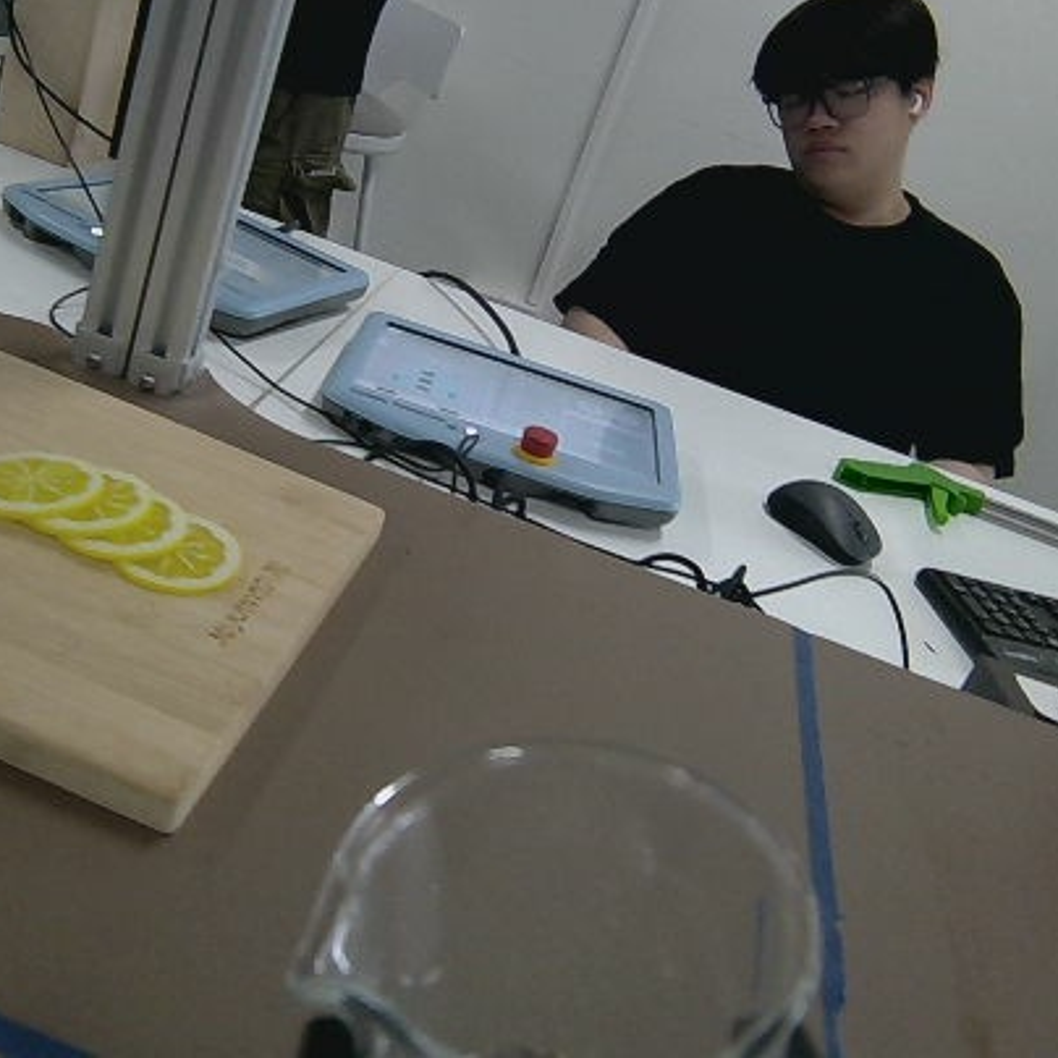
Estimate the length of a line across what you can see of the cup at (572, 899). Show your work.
Actual size ~ 8.5 cm
Opposite edges: (318, 899), (810, 899)
Size in the image = 810 - 318 = 492 px
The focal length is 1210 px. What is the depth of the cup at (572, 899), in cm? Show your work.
Distance = focal length * actual size / size in the image = 1210 * 8.5 / 492 = 20.9 cm
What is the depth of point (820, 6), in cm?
150.5
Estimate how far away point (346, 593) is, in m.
0.567
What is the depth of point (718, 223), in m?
1.538
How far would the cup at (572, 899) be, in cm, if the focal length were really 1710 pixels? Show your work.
Distance = focal length * actual size / size in the image = 1710 * 8.5 / 492 = 29.5 cm
